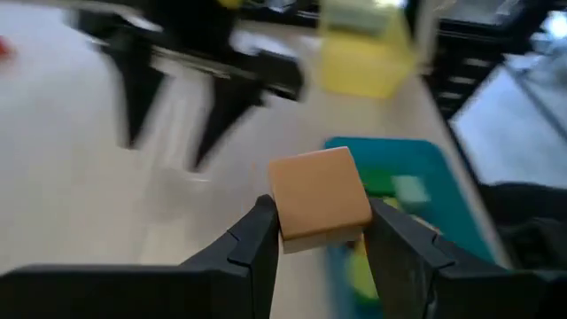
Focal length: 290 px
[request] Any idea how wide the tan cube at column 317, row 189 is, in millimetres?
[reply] 29 millimetres
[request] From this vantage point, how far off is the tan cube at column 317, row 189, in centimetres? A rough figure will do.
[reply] 10 centimetres
